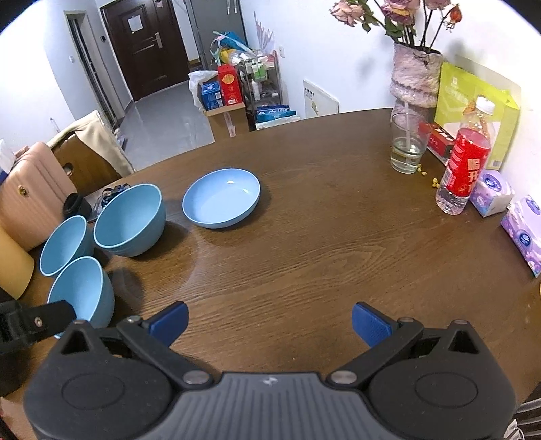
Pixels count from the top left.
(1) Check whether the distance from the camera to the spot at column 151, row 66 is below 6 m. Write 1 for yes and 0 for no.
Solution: 1
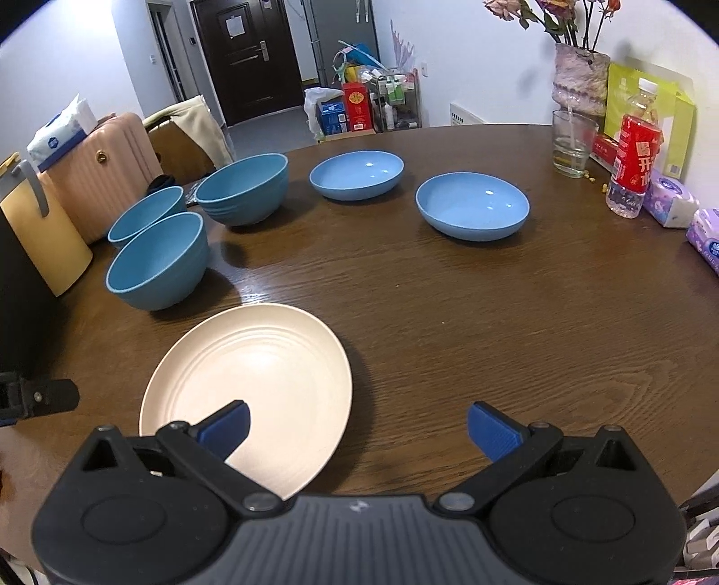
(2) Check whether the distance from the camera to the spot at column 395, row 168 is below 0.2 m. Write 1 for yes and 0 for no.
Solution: 0
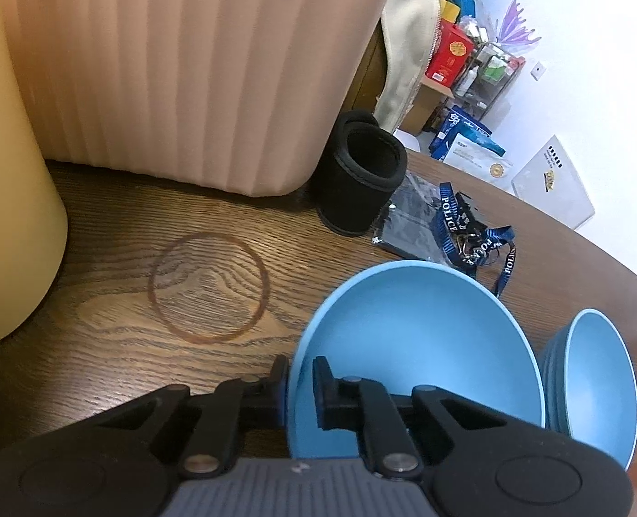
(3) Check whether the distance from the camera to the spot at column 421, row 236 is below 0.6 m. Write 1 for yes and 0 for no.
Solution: 1
